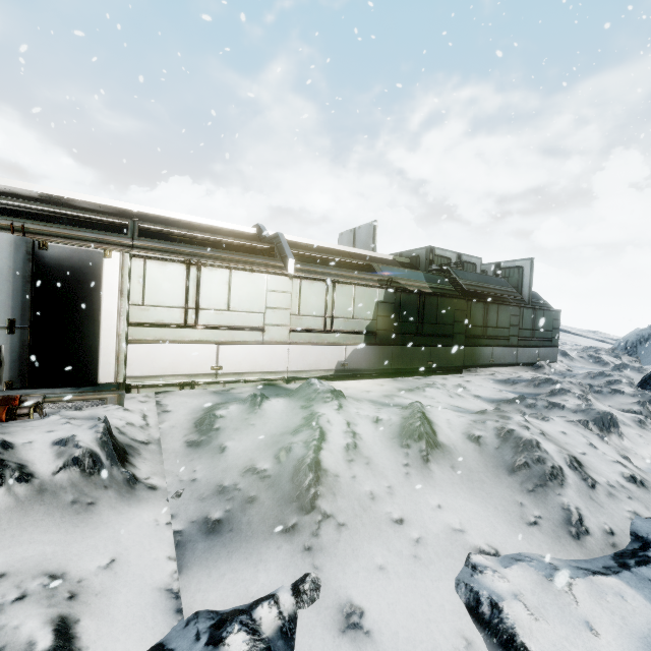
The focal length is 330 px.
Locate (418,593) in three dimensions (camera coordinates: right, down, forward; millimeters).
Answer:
(902, 2599, 3156)

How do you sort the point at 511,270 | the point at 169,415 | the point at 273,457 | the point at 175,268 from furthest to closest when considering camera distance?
the point at 511,270
the point at 175,268
the point at 169,415
the point at 273,457

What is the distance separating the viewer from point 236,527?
3.67m

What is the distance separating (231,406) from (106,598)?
3.28m

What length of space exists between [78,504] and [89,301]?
4.33 m

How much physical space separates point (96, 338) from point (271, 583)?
576 cm

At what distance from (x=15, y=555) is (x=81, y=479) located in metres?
0.87

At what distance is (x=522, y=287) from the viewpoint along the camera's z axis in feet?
50.2

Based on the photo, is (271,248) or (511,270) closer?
(271,248)

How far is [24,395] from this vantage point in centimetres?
546

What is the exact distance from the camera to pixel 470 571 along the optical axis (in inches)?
135

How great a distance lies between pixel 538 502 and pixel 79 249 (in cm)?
888

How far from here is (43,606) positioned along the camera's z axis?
8.13 feet

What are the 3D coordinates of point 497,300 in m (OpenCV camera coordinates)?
(7.28, -1.05, 13.74)

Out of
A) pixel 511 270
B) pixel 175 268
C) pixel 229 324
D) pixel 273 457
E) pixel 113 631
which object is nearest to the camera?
pixel 113 631

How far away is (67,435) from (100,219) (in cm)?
584

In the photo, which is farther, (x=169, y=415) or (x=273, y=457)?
(x=169, y=415)

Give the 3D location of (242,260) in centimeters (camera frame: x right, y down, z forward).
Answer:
(-211, -164, 828)

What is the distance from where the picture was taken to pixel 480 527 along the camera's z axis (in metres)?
4.08

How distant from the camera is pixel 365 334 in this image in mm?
9812

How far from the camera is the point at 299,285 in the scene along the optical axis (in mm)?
8609

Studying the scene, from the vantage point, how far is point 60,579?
2.72m

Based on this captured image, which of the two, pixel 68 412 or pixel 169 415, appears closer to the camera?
pixel 68 412
